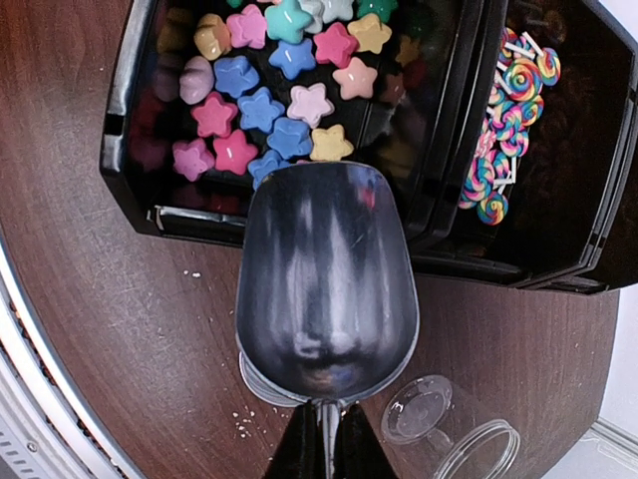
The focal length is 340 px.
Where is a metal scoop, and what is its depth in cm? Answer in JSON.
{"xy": [329, 308], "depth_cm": 9.6}
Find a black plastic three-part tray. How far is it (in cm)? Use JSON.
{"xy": [565, 237], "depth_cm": 16.9}
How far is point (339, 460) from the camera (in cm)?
6.8
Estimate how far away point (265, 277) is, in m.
0.104
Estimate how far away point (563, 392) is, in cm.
40.3
